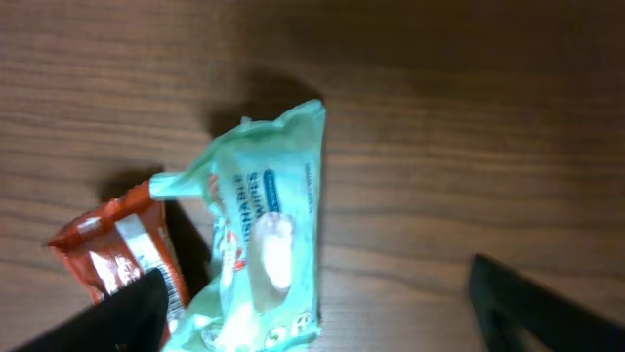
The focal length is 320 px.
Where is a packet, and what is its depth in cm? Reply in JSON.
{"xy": [111, 244], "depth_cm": 14.0}
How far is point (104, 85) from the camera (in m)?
0.152
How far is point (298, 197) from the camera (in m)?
0.133
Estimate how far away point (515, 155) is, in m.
0.169
